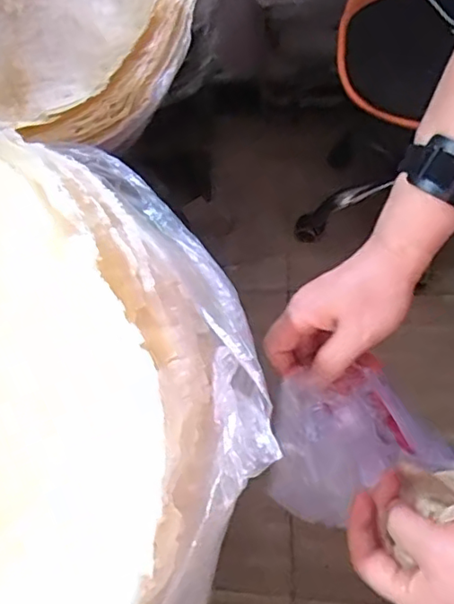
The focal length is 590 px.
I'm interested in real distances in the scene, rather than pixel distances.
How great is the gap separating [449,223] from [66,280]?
0.828 feet

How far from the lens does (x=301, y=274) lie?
4.603 ft

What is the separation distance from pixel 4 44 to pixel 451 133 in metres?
0.38

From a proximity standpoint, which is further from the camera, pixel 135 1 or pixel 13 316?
pixel 135 1

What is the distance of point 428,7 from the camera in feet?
3.33

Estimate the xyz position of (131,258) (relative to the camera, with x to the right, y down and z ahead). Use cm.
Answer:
(-5.3, -2.5, 31.7)

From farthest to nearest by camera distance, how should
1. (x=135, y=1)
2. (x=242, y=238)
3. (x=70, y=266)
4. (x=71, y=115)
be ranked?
(x=242, y=238) > (x=135, y=1) > (x=71, y=115) > (x=70, y=266)

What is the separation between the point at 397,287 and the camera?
40.2cm

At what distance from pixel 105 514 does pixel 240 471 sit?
6.8 cm

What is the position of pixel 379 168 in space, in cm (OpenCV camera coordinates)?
(35.9, -32.4, 141.6)

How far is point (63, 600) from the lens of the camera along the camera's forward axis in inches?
10.42

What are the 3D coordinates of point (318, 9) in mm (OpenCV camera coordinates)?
(189, -612, 1199)

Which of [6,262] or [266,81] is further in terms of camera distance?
[266,81]

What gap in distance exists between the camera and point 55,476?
295 millimetres

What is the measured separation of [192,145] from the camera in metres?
1.38

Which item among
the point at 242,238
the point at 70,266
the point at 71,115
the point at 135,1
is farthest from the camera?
the point at 242,238

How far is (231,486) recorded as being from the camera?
0.947 feet

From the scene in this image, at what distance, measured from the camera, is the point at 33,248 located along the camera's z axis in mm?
314

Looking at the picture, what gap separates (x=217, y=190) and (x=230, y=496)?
3.905 ft

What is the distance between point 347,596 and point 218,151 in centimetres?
96.5

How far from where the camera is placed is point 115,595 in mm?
263

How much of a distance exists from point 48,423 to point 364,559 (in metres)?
0.22

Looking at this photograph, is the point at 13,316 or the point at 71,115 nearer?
the point at 13,316
